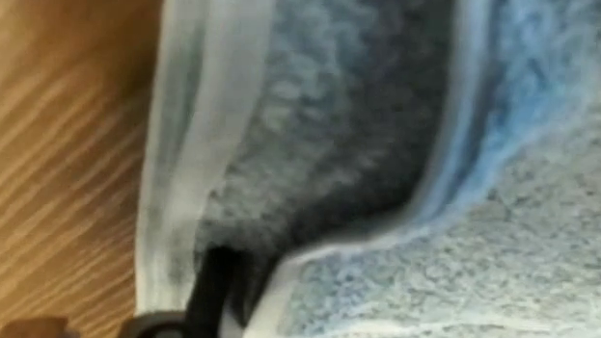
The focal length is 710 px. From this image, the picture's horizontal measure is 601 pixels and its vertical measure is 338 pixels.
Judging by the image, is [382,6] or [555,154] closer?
[382,6]

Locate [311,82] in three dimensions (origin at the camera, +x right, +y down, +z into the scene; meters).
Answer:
(0.002, -0.014, 0.112)

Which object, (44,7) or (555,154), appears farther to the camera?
(555,154)

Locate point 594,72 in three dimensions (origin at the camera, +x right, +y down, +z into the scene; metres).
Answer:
(0.048, -0.016, 0.116)

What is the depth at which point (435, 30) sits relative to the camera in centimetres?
10.6

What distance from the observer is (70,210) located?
147 millimetres

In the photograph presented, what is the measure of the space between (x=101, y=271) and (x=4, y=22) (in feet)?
0.264

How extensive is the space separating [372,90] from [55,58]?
0.050 metres

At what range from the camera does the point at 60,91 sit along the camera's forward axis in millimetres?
117

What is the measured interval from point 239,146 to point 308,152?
0.012 m

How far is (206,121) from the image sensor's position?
117mm

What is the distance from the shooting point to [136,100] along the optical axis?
122 millimetres

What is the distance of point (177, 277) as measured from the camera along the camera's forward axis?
0.485ft

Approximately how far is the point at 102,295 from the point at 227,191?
6.9cm

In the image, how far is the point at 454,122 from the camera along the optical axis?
115 millimetres

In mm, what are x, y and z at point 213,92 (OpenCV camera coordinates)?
(-14, -12, 112)

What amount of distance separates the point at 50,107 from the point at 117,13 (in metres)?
0.024

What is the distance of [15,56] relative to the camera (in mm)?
109

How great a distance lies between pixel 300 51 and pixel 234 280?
50 mm

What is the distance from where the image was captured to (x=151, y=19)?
107 millimetres
